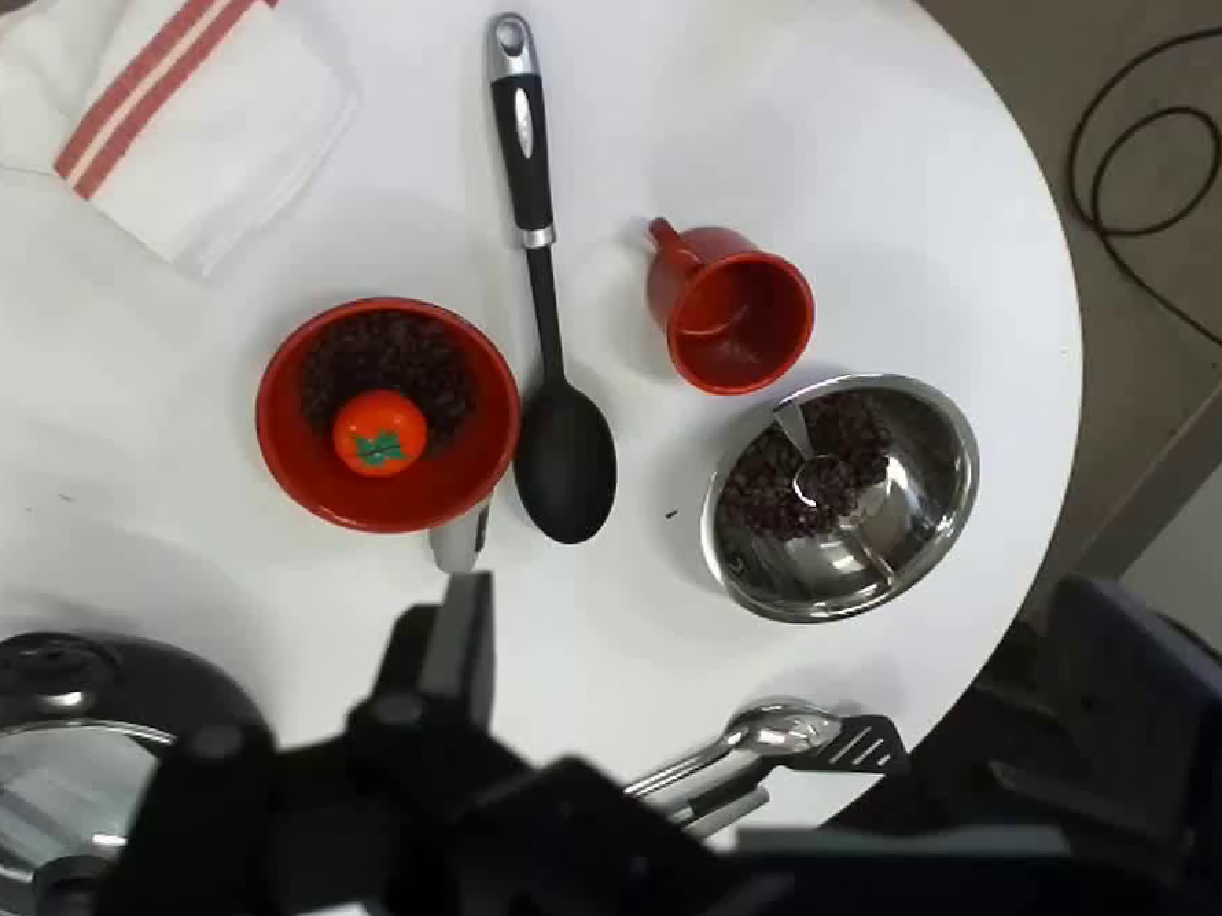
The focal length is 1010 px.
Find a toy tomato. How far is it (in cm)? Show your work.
Position in the image: (381, 433)
Edge pixels: (332, 434), (427, 434)
Apparent span = 427 - 332 = 95 px
Physical span ~ 6.1 cm
Depth = focal length * physical span / apparent span = 1010 * 6.1 / 95 = 64.9 cm
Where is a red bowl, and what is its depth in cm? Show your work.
Position in the image: (392, 486)
Edge pixels: (256, 416), (519, 416)
Apparent span = 519 - 256 = 263 px
Physical span ~ 16.5 cm
Depth = focal length * physical span / apparent span = 1010 * 16.5 / 263 = 63.4 cm
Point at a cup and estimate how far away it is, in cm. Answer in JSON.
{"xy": [718, 308], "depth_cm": 65.2}
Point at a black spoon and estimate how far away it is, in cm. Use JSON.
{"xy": [566, 462], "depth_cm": 69.3}
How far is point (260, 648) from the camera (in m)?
0.77
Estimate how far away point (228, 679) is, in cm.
76.6
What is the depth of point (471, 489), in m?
0.66
